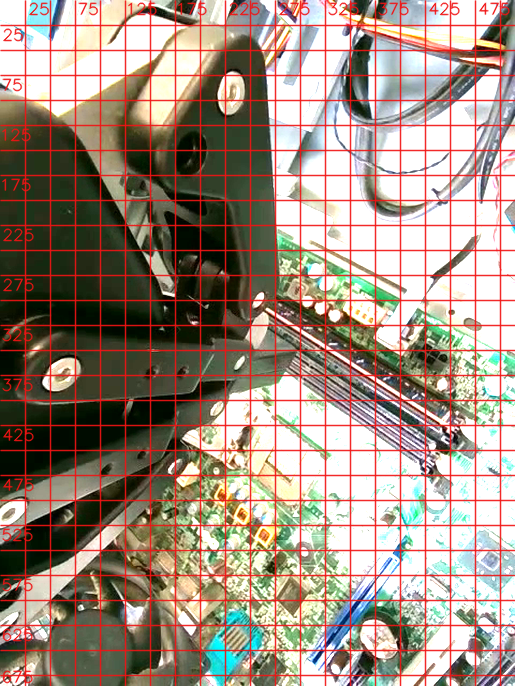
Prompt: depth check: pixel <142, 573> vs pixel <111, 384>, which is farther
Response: pixel <142, 573>

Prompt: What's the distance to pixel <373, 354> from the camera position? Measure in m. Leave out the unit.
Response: 0.224

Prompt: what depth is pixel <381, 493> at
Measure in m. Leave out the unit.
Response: 0.228

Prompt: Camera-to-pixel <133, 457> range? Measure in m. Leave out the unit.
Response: 0.088

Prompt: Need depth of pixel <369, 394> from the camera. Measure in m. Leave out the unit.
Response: 0.226

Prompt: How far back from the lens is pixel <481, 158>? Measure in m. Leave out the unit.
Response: 0.192

